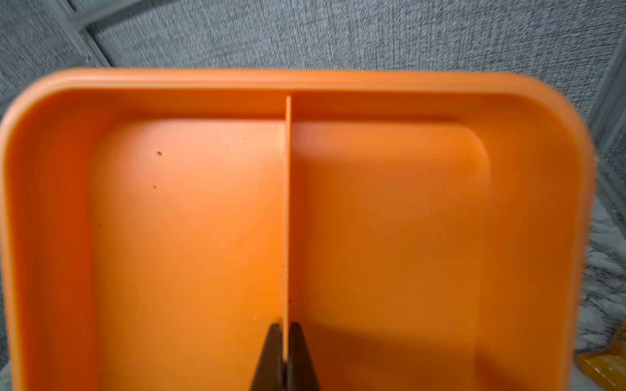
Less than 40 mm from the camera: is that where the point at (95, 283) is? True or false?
False.

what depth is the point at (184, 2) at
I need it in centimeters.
About 59 cm.

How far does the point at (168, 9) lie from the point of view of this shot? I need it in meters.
About 0.62 m.

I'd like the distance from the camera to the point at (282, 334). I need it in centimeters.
About 8 cm.

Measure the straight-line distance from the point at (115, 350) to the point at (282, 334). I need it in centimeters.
About 8 cm.

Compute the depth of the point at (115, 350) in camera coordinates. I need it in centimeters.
About 10 cm.

